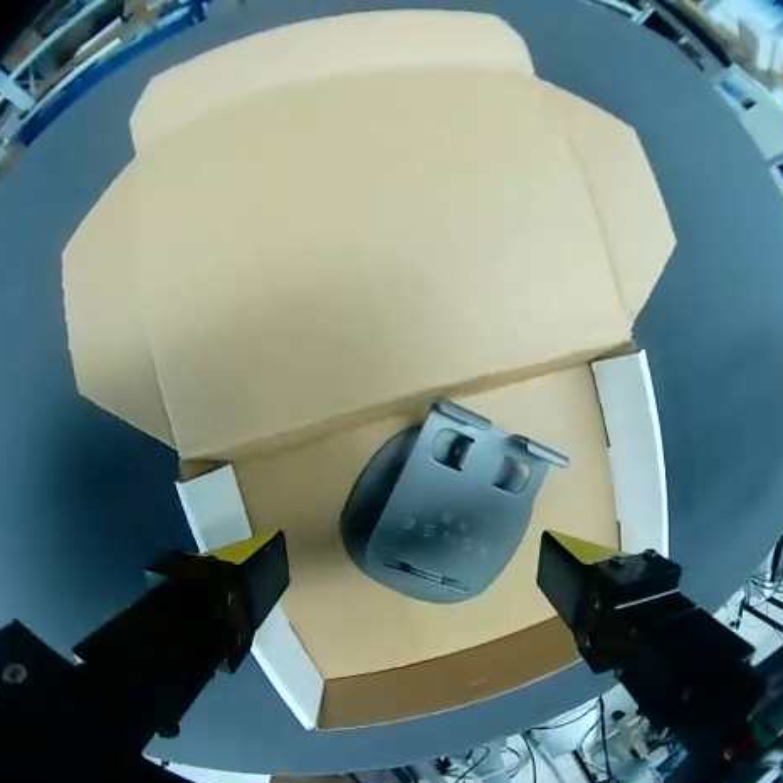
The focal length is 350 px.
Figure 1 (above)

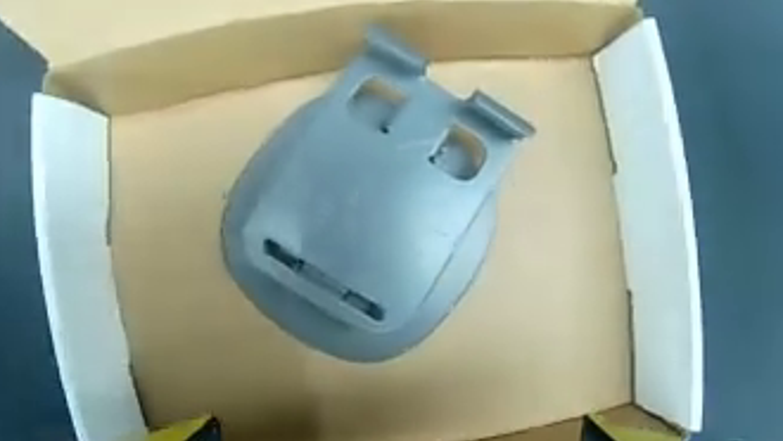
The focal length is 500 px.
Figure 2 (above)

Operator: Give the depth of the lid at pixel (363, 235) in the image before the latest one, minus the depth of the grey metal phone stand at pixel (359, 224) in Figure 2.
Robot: -4.9 cm
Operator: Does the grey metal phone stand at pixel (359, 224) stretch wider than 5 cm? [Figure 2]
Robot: yes
